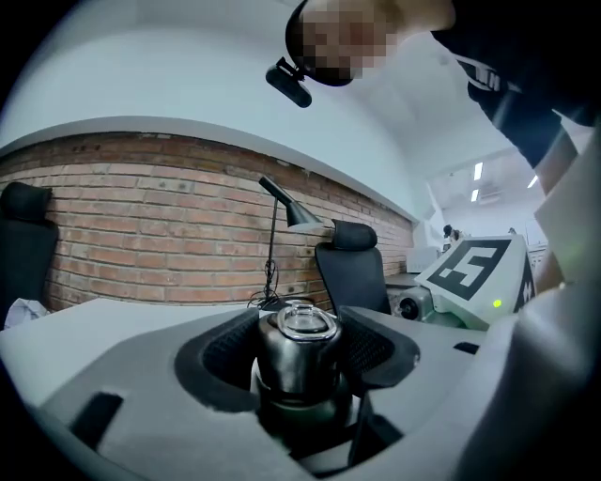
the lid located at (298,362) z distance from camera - 7.7 cm.
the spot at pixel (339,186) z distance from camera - 94.4 cm.
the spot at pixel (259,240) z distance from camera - 59.2 cm.
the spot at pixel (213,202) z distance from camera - 50.6 cm.
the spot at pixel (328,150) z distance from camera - 72.9 cm.
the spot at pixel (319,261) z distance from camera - 62.7 cm.
